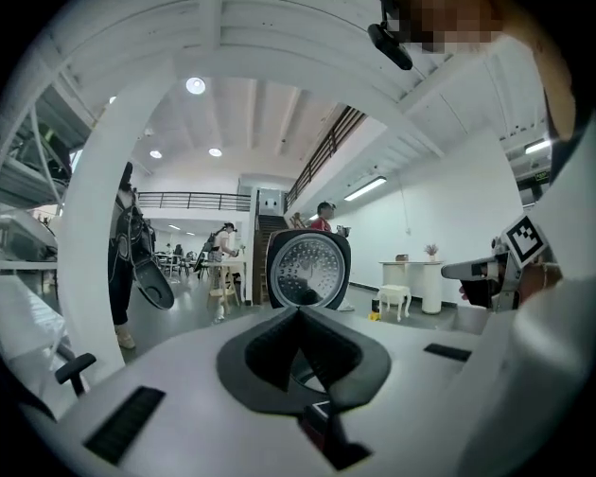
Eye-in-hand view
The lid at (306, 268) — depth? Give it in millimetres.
398 mm
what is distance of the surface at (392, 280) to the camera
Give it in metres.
2.061 m
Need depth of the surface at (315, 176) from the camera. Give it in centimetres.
329.7 cm
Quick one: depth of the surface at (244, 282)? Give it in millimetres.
2274 mm
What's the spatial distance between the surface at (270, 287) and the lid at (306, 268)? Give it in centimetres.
11.5 cm
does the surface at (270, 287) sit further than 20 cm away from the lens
yep
